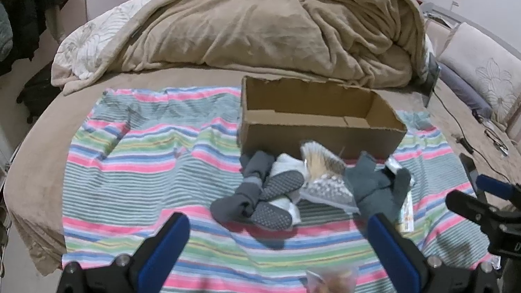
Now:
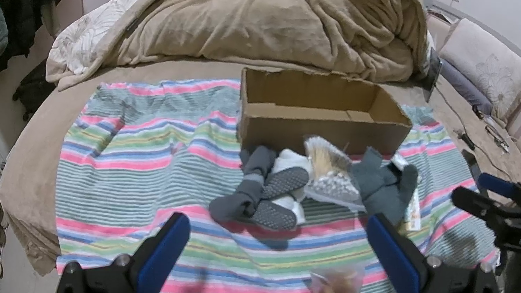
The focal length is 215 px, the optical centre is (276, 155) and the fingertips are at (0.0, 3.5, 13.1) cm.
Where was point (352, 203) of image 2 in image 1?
[346, 205]
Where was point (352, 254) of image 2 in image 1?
[346, 254]
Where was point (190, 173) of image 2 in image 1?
[193, 175]
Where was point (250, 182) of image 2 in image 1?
[248, 185]
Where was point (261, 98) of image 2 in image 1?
[260, 105]
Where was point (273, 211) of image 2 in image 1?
[270, 212]
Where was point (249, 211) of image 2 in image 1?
[248, 211]
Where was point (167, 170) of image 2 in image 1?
[171, 173]
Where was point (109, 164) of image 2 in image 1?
[115, 167]
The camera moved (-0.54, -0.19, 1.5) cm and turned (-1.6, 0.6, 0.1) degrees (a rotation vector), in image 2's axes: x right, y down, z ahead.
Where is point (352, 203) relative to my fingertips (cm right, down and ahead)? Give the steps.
Match in image 1: (346, 205)
Lens distortion: small
Corrected for the turn = (346, 205) rotated by (1.6, -0.6, -0.1) degrees = (343, 198)
Parallax in x = 343 - 352 = -9 px, too small to triangulate
Depth ≈ 23.2 cm
Right of the camera ≈ 8.7 cm
Down from the camera ≈ 5.4 cm
From the fingertips = (right, down, depth) - fingertips = (8.7, 5.4, 23.2) - (0.0, 3.5, 13.1) = (8.7, 1.9, 10.1) cm
Between the fingers? no
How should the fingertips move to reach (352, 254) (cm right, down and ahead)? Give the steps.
Match in image 1: (346, 254)
Lens distortion: too large to triangulate
Depth ≈ 24.1 cm
Right of the camera ≈ 9.6 cm
Down from the camera ≈ 12.5 cm
From the fingertips = (right, down, depth) - fingertips = (9.6, 12.5, 24.1) - (0.0, 3.5, 13.1) = (9.6, 9.0, 11.0) cm
Between the fingers? no
